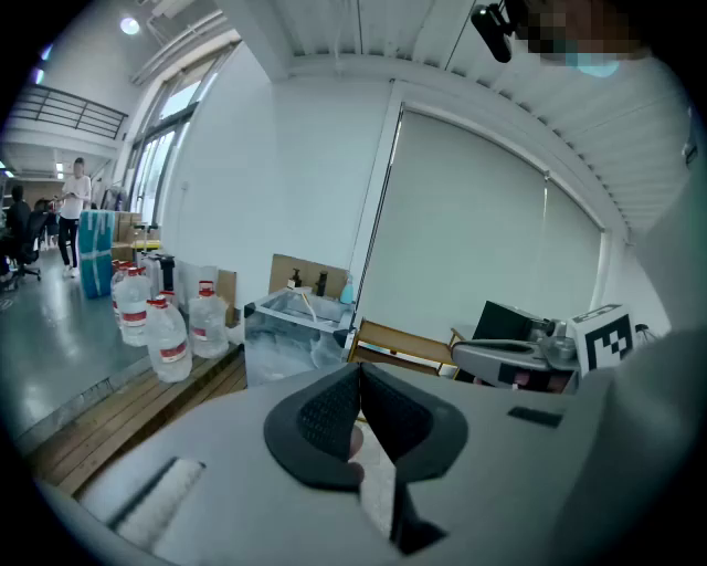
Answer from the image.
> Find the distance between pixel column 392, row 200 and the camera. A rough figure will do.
About 1.23m
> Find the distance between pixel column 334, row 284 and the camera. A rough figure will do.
About 1.18m
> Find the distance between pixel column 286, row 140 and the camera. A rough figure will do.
About 1.05m
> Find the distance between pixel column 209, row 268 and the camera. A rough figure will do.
About 1.14m
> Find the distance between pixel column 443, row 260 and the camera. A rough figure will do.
About 1.27m
